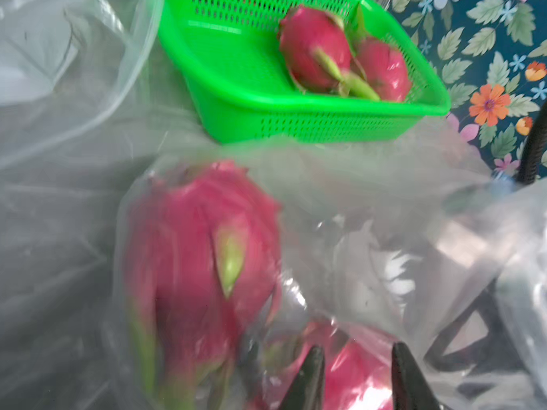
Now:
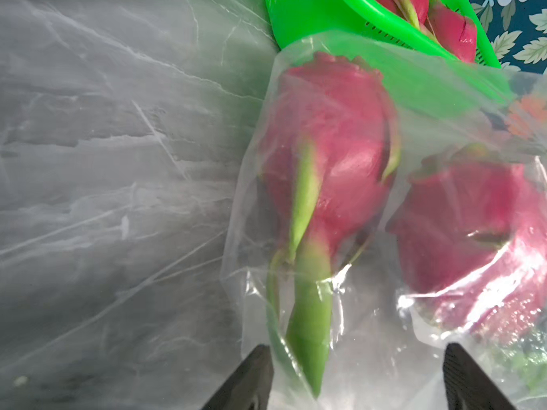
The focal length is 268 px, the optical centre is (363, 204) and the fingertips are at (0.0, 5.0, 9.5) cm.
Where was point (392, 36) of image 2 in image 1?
[291, 112]
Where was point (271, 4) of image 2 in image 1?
[195, 102]
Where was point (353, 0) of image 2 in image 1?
[240, 99]
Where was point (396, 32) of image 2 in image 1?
[291, 108]
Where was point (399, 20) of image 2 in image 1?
[294, 95]
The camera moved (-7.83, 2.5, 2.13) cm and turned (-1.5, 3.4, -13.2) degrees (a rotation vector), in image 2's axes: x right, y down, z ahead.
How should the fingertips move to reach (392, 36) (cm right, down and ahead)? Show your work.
In image 1: (291, 112)
Lens distortion: small
With the camera's turn undone = (291, 112) rotated by (1.5, -3.4, 13.2) degrees = (297, 86)
Shift in x = 297 − 392 = -95 px
Pixels from centre = 297 − 363 = -66 px
Depth = (focal length × move right − pixels from centre × move ahead) ÷ shift = (268 × (-7.83) − (-66) × 2.13) ÷ (-95) = (-2098.44 − (-140.58)) ÷ (-95) = -1957.86 ÷ (-95) = 20.6 cm
Right of the camera ≈ 2.3 cm
Down from the camera ≈ -12.1 cm
Offset = (right, down, depth) − fingertips = (2.3, -12.1, 20.6) − (0.0, 5.0, 9.5) = (2.3, -17.1, 11.1) cm
Between the fingers? no
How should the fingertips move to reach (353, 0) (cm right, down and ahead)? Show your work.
In image 1: (240, 99)
Lens distortion: small
With the camera's turn undone = (240, 99) rotated by (1.5, -3.4, 13.2) degrees = (248, 60)
Shift in x = 248 − 353 = -105 px
Pixels from centre = 248 − 363 = -115 px
Depth = (focal length × move right − pixels from centre × move ahead) ÷ shift = (268 × (-7.83) − (-115) × 2.13) ÷ (-105) = (-2098.44 − (-244.95)) ÷ (-105) = -1853.49 ÷ (-105) = 17.7 cm
Right of the camera ≈ -0.6 cm
Down from the camera ≈ -12.7 cm
Offset = (right, down, depth) − fingertips = (-0.6, -12.7, 17.7) − (0.0, 5.0, 9.5) = (-0.6, -17.7, 8.2) cm
Between the fingers? no
